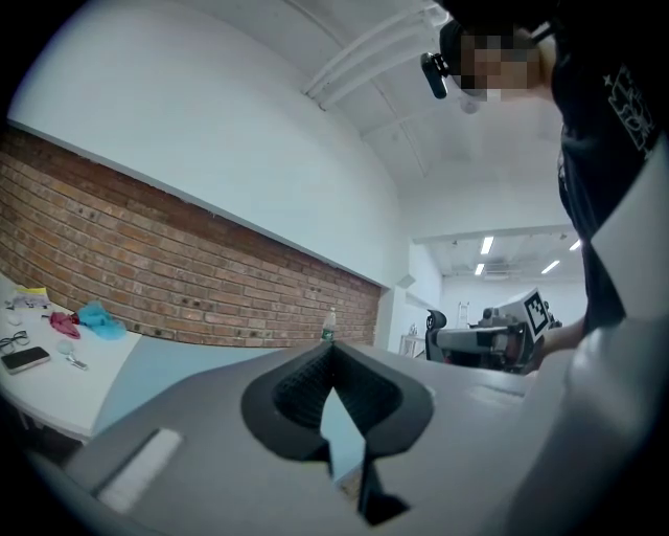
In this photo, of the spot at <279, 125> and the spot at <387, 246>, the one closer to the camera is the spot at <279, 125>.
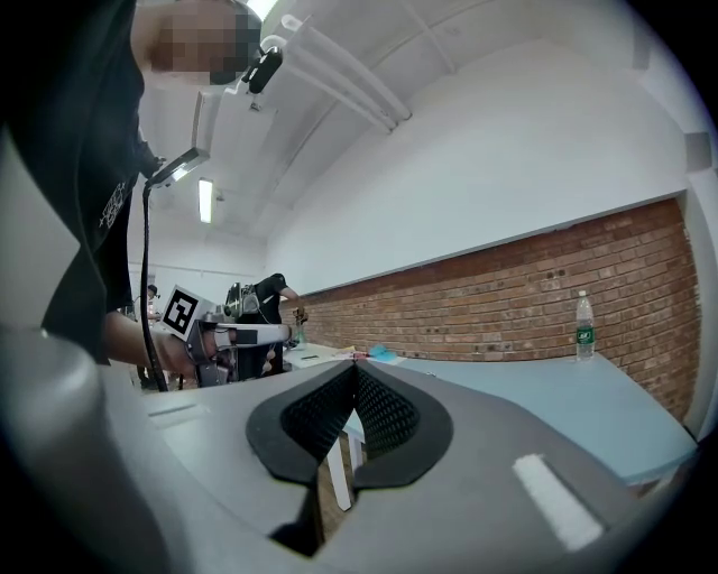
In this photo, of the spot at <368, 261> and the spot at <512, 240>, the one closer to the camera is the spot at <512, 240>.
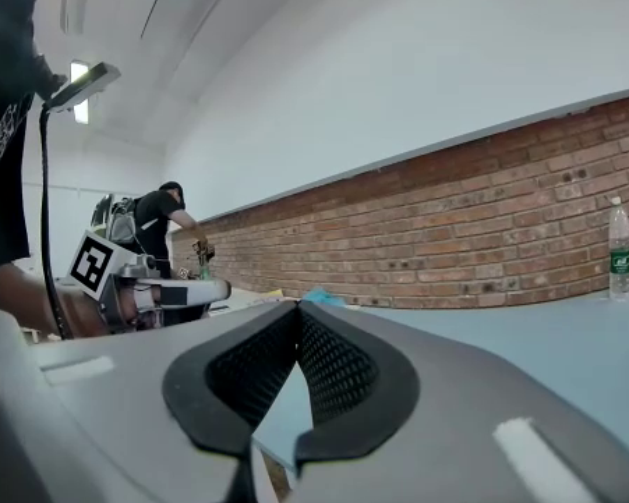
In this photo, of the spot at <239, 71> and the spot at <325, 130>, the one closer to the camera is the spot at <325, 130>.
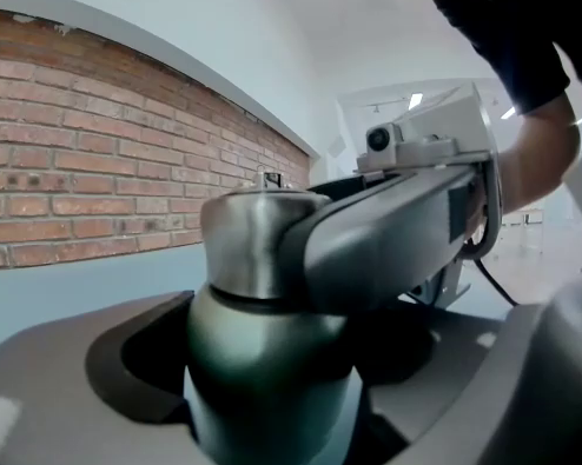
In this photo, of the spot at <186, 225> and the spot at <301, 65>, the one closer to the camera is the spot at <186, 225>.
